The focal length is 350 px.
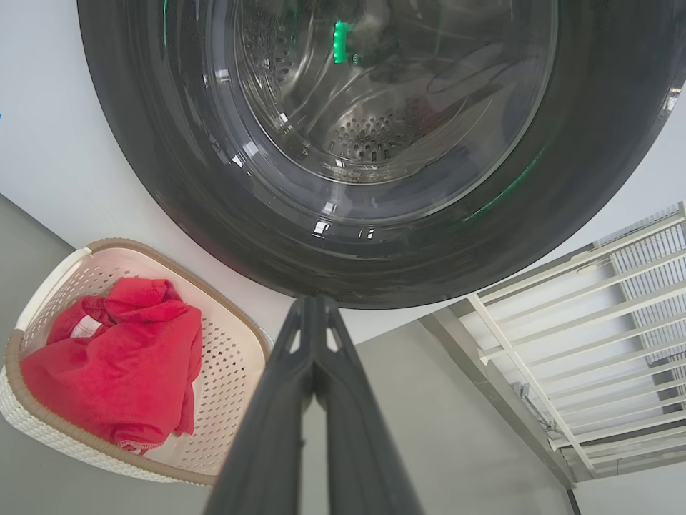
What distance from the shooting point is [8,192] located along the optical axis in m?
0.405

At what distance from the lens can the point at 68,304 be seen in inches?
15.16

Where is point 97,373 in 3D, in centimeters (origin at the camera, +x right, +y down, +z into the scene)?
(-26.0, 12.3, 33.8)

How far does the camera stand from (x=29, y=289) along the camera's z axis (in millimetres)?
396

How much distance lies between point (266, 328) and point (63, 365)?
0.259m

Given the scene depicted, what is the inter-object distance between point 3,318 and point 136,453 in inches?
8.85

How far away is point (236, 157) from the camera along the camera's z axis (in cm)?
42.2

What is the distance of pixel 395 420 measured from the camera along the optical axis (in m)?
1.043

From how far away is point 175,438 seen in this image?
1.529 ft

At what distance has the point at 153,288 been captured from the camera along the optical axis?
46.0cm

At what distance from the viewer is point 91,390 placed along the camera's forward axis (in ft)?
1.084

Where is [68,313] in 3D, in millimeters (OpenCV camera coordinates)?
(-330, 67, 382)

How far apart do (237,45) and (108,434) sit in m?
0.438

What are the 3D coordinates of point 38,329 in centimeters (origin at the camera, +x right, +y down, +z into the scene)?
(-34.0, 8.0, 34.9)

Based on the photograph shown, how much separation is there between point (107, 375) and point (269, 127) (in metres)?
0.333

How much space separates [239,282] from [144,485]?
0.972ft

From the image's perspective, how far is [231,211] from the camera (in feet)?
1.419
